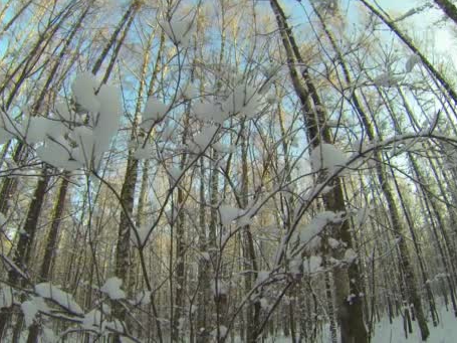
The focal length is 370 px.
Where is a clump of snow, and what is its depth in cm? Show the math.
Location: (57, 297)
Edge pixels: (35, 285), (82, 311)
Span in pixels = sqrt((82 - 35)^2 + (311 - 285)^2) = 54 px
Real span: about 15.0 cm
Depth = focal length * real span / span in pixels = 370 * 15.0 / 54 = 102.8 cm
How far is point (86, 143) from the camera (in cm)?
81.8
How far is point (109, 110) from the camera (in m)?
0.799
